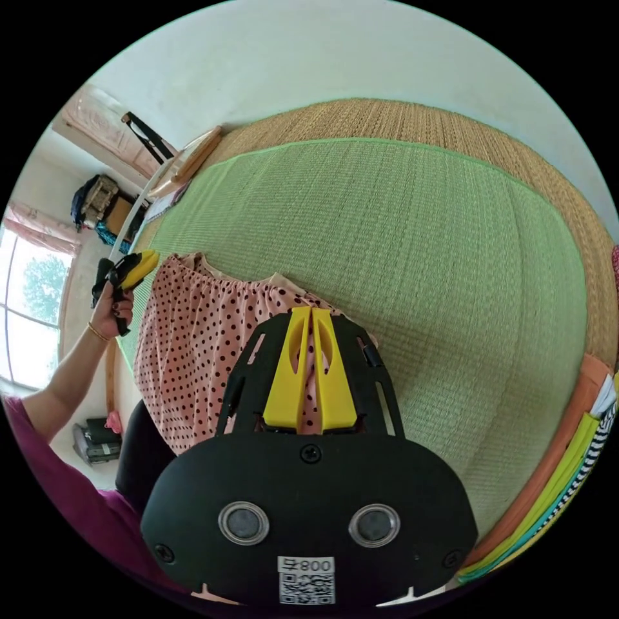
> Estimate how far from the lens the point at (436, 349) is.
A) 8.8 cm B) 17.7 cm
B)
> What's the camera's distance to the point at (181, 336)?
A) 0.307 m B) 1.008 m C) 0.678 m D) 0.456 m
A)
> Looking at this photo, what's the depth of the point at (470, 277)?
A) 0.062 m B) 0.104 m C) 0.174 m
C)
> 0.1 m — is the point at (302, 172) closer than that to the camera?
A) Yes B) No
B)
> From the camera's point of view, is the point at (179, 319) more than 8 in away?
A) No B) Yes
B)
